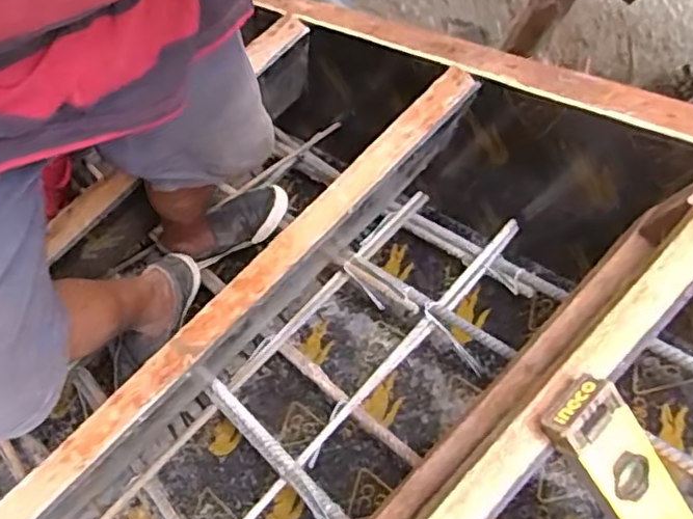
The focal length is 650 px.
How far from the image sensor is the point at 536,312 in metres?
1.01

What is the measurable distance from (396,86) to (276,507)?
2.254 feet

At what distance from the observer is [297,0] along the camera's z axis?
1134mm

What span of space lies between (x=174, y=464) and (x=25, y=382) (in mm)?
517

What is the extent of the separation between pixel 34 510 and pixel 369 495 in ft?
1.46

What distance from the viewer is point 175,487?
1.02m

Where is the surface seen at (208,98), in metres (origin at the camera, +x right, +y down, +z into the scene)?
(-0.152, -0.176, 0.707)

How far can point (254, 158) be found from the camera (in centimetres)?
82.1

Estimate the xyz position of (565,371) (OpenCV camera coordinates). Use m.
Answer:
(0.185, 0.096, 0.567)

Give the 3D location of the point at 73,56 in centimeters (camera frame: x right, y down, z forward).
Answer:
(-19.9, -14.7, 46.4)

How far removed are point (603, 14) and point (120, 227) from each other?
1.81 metres

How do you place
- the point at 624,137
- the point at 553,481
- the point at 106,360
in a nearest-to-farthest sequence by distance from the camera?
1. the point at 624,137
2. the point at 553,481
3. the point at 106,360

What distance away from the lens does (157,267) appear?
0.95m

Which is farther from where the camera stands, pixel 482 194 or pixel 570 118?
pixel 482 194

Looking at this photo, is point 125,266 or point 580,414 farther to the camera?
point 125,266

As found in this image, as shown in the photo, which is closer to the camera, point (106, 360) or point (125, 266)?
point (106, 360)

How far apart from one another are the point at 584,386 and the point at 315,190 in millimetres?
858

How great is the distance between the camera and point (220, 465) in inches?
39.71

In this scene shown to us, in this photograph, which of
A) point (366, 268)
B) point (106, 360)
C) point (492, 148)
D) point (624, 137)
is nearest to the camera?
point (624, 137)

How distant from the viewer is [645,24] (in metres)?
2.28

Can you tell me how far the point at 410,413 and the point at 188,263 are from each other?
1.355ft

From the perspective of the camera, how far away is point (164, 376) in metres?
0.73

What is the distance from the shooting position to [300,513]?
910 millimetres
